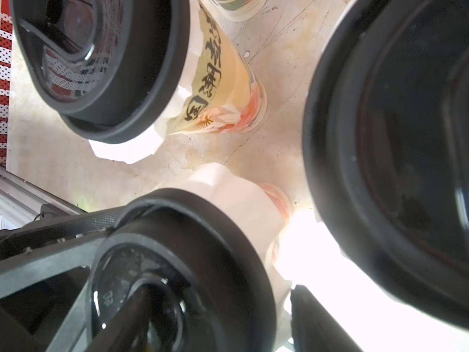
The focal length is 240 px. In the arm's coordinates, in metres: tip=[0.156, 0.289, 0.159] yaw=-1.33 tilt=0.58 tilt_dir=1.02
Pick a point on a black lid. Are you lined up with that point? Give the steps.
Black lid: at (102, 21)
Going straight down, the gripper lands at: (220, 307)
Offset right in the image ≈ -0.030 m
Offset up in the image ≈ 0.098 m
Image right, in the arm's axes = (cos(yaw), sin(yaw)) = (cos(-1.33), sin(-1.33)) = (0.238, -0.971)
Image up, in the arm's axes = (-sin(yaw), cos(yaw)) = (0.971, 0.238)
Move = offset right × image right + offset up × image up = -0.030 × (0.238, -0.971) + 0.098 × (0.971, 0.238) = (0.088, 0.052) m
Goal = tip + move = (0.156, 0.289) + (0.088, 0.052) = (0.244, 0.341) m
Distance to move = √(0.088² + 0.052²) = 0.102 m
Lined up (within 0.02 m)? 0.102 ≥ 0.02, so no
